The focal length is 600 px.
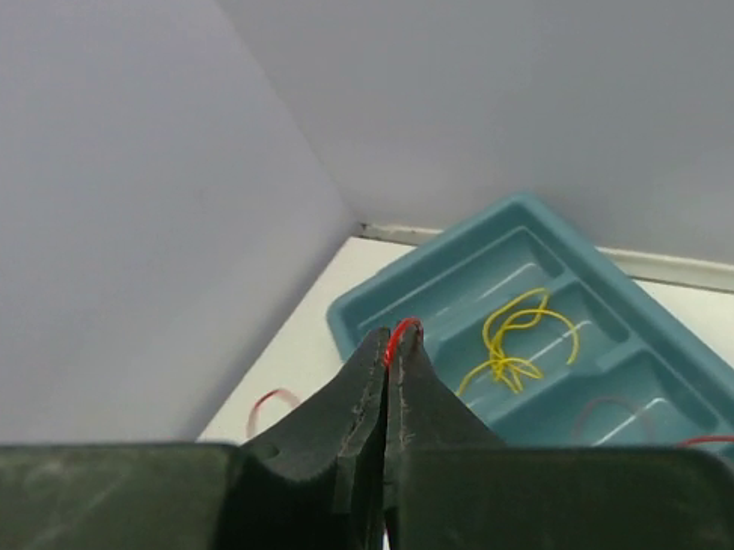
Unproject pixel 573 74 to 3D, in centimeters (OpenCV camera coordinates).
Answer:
(20.0, -19.5, 55.7)

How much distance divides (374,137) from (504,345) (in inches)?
13.63

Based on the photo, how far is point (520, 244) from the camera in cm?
73.8

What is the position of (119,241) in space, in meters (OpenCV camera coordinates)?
(-0.294, -0.040, 0.732)

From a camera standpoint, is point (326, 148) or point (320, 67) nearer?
point (320, 67)

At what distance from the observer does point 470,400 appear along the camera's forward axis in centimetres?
64.7

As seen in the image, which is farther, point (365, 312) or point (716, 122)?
point (365, 312)

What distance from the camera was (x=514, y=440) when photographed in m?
0.56

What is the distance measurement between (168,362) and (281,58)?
430 millimetres

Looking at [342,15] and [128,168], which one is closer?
[342,15]

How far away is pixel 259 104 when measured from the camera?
2.756 feet

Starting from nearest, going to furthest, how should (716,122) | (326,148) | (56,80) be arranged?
(716,122) < (56,80) < (326,148)

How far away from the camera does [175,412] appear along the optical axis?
829 millimetres

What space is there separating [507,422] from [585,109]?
1.051 ft

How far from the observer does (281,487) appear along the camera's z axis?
0.04m

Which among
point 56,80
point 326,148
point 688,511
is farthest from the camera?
point 326,148

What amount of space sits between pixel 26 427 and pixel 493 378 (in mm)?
523

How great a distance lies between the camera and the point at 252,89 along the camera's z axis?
0.83 meters

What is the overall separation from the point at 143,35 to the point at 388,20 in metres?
0.29

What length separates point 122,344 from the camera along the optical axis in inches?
29.87

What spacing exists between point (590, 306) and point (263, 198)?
1.581 ft

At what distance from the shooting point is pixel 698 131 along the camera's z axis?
52.8cm

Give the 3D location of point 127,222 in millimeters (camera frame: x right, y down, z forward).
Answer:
(-286, -64, 736)
